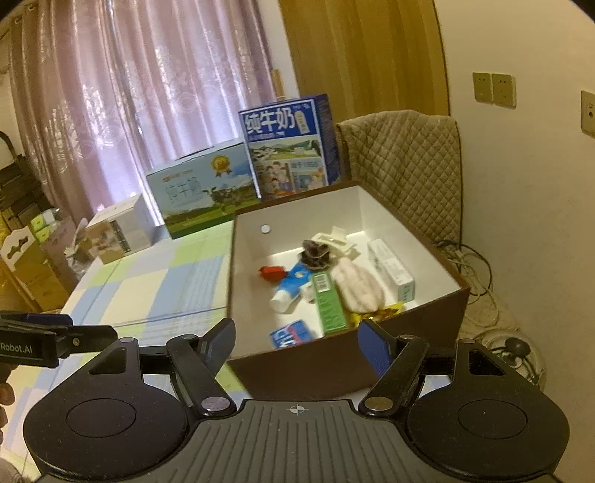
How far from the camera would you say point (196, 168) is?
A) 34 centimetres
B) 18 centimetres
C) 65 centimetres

C) 65 centimetres

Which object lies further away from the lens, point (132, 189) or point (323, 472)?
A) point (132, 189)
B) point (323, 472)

A) point (132, 189)

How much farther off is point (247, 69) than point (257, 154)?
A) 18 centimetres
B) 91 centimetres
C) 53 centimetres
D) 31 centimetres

C) 53 centimetres

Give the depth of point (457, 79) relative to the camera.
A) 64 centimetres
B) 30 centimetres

A) 64 centimetres

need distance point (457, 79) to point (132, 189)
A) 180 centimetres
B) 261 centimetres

A) 180 centimetres

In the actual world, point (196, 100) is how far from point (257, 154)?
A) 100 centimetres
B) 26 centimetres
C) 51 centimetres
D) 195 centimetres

A) 100 centimetres

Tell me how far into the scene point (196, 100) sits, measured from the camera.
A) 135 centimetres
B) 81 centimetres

A) 135 centimetres

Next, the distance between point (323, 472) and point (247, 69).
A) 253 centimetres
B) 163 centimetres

B) 163 centimetres

